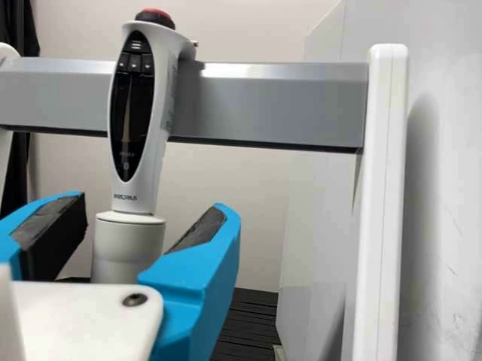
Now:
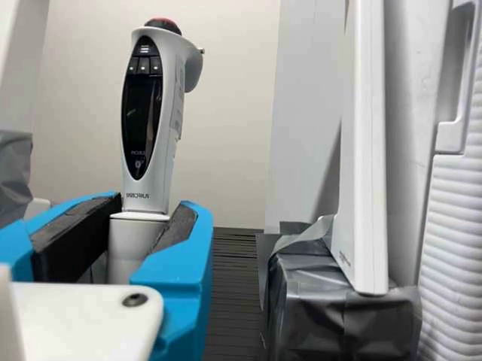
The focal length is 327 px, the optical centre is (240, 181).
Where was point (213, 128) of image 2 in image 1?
[236, 171]
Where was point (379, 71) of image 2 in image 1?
[391, 311]
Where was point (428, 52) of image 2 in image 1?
[464, 282]
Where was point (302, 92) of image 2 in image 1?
[317, 198]
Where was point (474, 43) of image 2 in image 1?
out of view
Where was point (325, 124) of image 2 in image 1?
[338, 264]
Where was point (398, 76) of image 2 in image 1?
[423, 280]
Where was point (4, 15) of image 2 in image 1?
out of view
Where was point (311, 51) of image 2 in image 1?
[327, 158]
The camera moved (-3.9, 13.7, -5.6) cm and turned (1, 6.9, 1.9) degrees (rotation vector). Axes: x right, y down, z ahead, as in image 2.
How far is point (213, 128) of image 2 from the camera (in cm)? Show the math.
Same point in image 1: (236, 171)
Lens distortion: small
Corrected for the turn = (236, 171) rotated by (-1, -6.9, -1.9) degrees = (196, 177)
Disparity in y = 177 - 128 = 49 px
Pixels from centre = 177 - 181 = -4 px
Depth = (focal length · move down - pixels from centre · move ahead) / disparity = (327 · 13.7 - (-4) · (-5.6)) / 49 = (4479.9 - 22.4) / 49 = 4457.5 / 49 = 91.0 cm
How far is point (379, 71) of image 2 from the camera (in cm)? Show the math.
Same point in image 1: (391, 311)
Lens distortion: small
Corrected for the turn = (391, 311) rotated by (-1, -6.9, -1.9) degrees = (350, 307)
Disparity in y = 307 - 71 = 236 px
Pixels from centre = 307 - 181 = 126 px
Depth = (focal length · move down - pixels from centre · move ahead) / disparity = (327 · 13.7 - 126 · (-5.6)) / 236 = (4479.9 - (-705.6)) / 236 = 5185.5 / 236 = 22.0 cm
